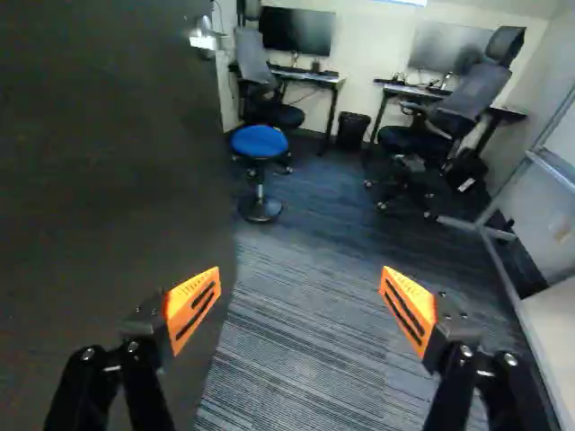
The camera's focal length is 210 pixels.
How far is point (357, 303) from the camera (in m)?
1.105
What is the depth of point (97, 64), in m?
0.256
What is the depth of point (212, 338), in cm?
84.0
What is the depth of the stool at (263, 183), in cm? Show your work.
Real size ≈ 59.1 cm
Edge pixels: (257, 126), (268, 221)
Size in pixels = √((268 − 257)² + (221 − 126)²) = 96 px
Distance = focal length × real size ÷ size in pixels = 210 × 59.1 ÷ 96 = 129.3 cm
